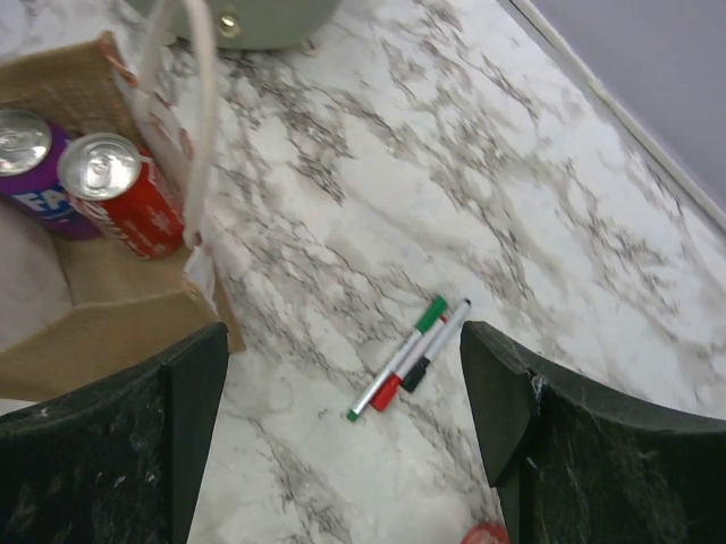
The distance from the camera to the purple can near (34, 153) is 30.9 centimetres.
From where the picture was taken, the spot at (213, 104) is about 21.9 centimetres away.
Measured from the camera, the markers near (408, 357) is 40.1 centimetres away.
